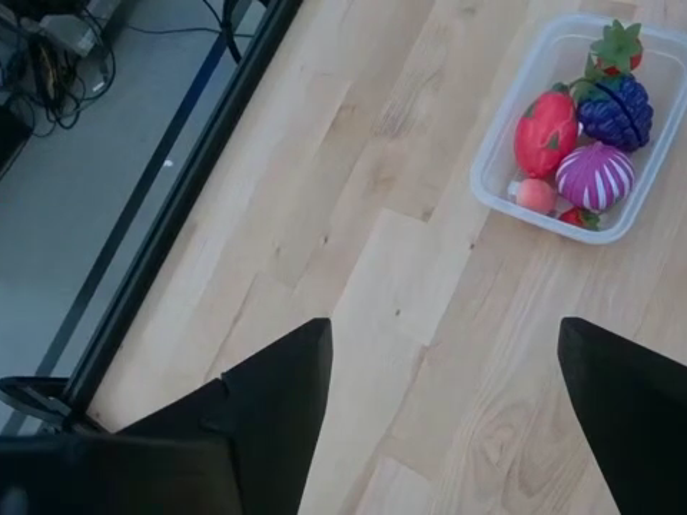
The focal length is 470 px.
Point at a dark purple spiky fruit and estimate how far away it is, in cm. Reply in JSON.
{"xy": [614, 113], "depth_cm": 33.2}
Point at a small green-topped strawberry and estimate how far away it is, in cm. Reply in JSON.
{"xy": [619, 49], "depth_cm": 33.0}
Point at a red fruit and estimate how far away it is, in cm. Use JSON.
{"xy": [548, 126], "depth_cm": 34.9}
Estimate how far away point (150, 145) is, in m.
1.788
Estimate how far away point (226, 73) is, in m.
1.743
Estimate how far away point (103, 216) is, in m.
1.780
